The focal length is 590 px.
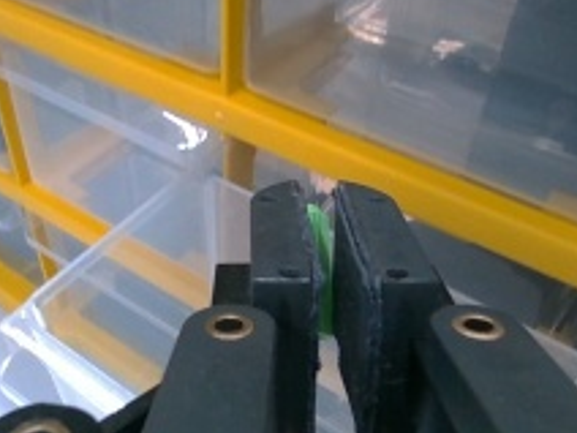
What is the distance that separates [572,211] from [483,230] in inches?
0.80

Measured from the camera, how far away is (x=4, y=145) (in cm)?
27.0

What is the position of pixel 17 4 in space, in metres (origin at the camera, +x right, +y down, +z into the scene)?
(-0.098, -0.077, 0.207)

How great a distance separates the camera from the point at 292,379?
0.085m

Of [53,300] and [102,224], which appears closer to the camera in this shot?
[53,300]

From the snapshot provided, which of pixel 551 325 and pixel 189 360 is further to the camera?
pixel 551 325

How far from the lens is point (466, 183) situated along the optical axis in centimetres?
15.0

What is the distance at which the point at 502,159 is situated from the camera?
0.142m

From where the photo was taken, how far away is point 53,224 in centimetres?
27.6

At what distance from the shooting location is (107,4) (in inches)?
7.23

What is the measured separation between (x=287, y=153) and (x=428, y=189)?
0.136ft

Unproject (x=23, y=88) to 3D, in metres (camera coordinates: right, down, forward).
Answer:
(-0.109, -0.053, 0.236)

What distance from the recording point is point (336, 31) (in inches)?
5.77

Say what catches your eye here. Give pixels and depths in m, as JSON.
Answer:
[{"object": "open drawer", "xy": [99, 319], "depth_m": 0.152}]

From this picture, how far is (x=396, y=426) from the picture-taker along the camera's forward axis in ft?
0.284

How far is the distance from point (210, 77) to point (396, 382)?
0.386 feet

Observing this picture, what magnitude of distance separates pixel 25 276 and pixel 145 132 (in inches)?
8.27

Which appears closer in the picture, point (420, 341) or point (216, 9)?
point (420, 341)
